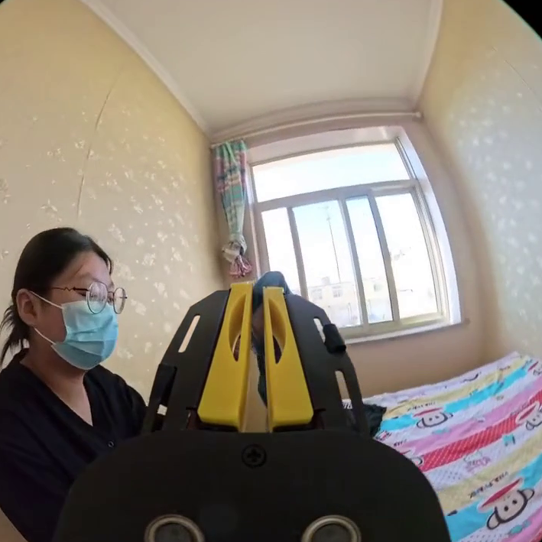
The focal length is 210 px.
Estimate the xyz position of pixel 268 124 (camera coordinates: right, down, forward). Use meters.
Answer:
(0.009, -1.542, 1.973)

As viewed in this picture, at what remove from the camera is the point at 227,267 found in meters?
1.859

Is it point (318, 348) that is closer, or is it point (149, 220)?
point (318, 348)

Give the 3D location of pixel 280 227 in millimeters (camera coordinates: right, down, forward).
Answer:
(94, -430, 2096)

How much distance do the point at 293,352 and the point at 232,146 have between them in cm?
234.7

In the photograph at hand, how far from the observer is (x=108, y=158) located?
814mm

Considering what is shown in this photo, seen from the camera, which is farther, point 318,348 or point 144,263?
point 144,263

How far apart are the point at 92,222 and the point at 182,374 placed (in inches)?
40.27

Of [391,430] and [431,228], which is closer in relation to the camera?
[391,430]

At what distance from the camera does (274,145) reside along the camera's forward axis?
2.043 meters

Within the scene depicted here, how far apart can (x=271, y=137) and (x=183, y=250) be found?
1.515 metres

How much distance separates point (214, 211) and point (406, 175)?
201.6 centimetres

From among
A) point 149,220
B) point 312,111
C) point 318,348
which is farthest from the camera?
point 312,111

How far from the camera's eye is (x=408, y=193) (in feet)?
6.267

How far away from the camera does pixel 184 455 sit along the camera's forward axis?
0.123 ft

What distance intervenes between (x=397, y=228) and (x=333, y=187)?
0.745 metres

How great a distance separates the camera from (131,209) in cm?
96.4

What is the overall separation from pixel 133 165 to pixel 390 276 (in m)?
2.157

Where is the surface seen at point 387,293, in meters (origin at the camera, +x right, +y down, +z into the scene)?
(1.080, 0.183, 1.810)

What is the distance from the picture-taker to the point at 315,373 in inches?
2.73

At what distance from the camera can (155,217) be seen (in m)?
1.142

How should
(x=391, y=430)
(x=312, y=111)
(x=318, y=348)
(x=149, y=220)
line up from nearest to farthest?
1. (x=318, y=348)
2. (x=391, y=430)
3. (x=149, y=220)
4. (x=312, y=111)

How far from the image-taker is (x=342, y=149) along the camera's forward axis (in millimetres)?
2090
